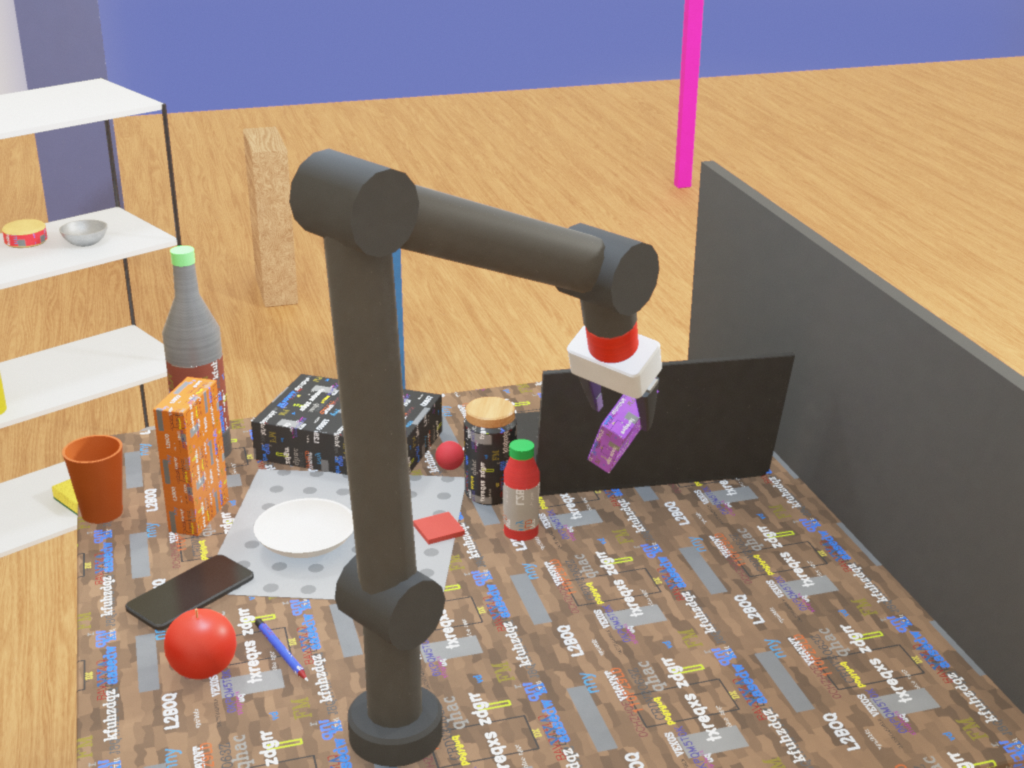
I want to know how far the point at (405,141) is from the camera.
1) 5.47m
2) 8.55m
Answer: 1
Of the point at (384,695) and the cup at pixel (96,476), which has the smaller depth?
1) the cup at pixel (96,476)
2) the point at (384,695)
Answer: 2
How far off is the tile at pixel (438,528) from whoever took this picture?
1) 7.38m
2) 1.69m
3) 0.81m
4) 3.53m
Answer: 2
